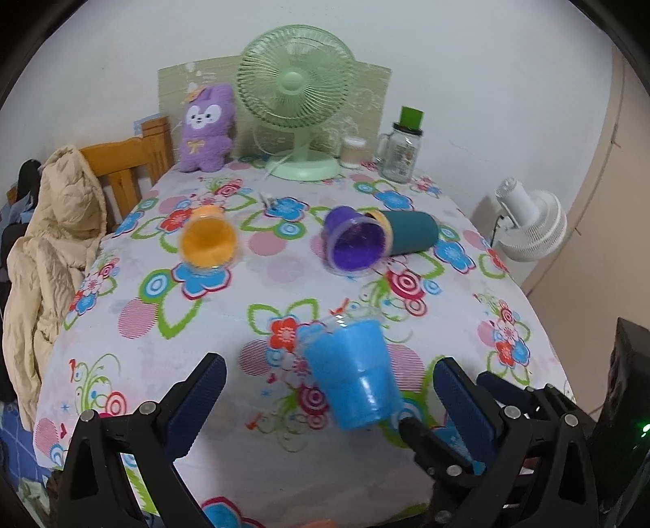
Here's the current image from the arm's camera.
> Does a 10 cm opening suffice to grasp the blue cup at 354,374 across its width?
Yes.
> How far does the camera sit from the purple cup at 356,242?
Around 33.6 cm.
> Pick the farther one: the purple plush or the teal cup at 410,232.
The purple plush.
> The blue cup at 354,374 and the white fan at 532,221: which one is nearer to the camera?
The blue cup.
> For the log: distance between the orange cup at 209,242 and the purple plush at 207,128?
Around 33.4 cm.
